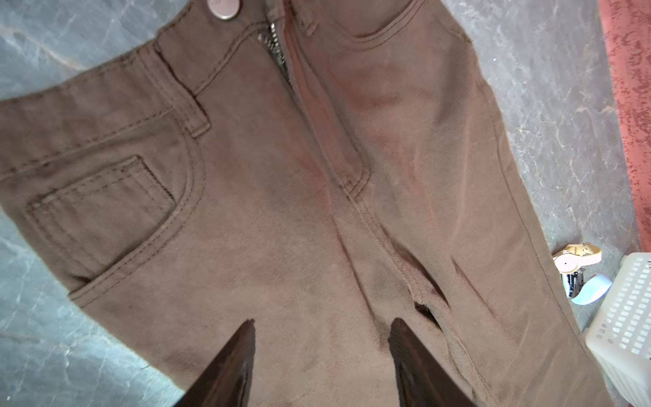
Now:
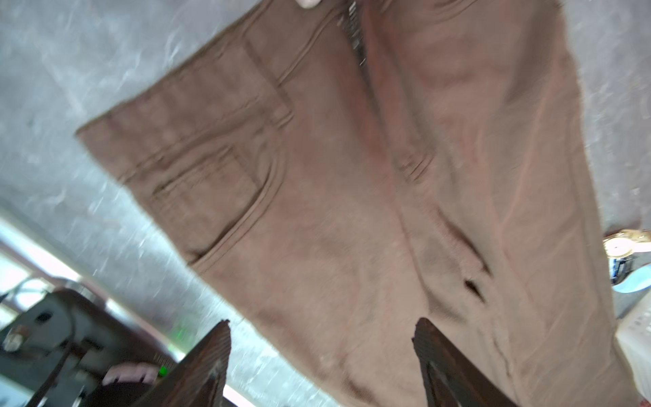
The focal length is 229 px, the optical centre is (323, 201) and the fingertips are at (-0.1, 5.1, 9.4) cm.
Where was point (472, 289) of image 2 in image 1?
[425, 314]
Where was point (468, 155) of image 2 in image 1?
[405, 173]
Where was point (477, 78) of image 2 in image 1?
[406, 100]
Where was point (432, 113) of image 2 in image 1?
[365, 132]
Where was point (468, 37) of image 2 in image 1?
[393, 64]
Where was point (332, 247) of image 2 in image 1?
[263, 274]
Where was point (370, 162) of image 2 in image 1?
[301, 179]
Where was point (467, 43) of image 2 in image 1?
[393, 69]
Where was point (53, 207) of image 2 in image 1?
out of view
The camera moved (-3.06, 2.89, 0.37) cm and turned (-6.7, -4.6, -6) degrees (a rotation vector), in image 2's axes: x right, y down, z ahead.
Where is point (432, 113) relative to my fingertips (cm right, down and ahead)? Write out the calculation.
Match in image 1: (365, 132)
Lens distortion: small, but non-square pixels can throw off triangulation
Depth ~ 20.5 cm
Right of the camera ~ 9.8 cm
Down from the camera ~ -7.4 cm
From the fingertips = (right, down, depth) - fingertips = (9.8, -7.4, 20.5) - (-0.1, 5.1, 9.4) = (9.9, -12.5, 11.1) cm
Between the fingers? no
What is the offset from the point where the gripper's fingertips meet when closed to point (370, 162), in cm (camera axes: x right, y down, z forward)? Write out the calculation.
Match in image 1: (301, 179)
Lens distortion: small, but non-square pixels can throw off triangulation
Depth ~ 20.2 cm
Right of the camera ~ 4.1 cm
Down from the camera ~ -3.2 cm
From the fingertips = (right, down, depth) - fingertips = (4.1, -3.2, 20.2) - (-0.1, 5.1, 9.4) = (4.2, -8.3, 10.8) cm
Between the fingers? no
